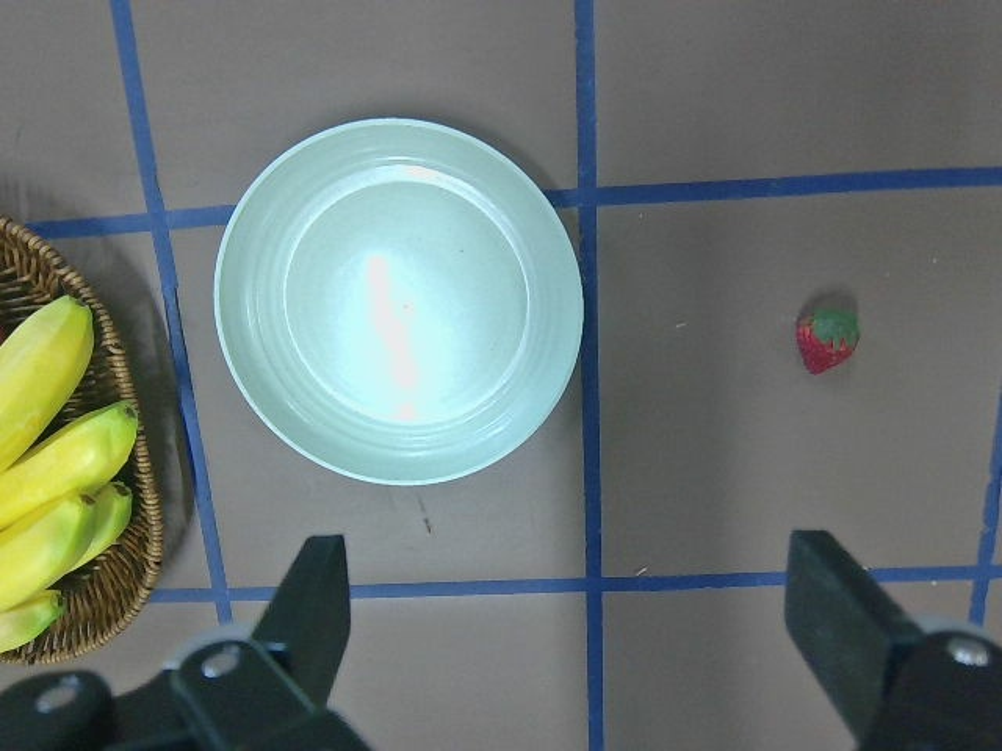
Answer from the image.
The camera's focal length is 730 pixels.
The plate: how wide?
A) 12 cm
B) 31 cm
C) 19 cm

C) 19 cm

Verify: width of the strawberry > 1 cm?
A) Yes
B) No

A) Yes

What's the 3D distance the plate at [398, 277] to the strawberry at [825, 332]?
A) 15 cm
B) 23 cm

B) 23 cm

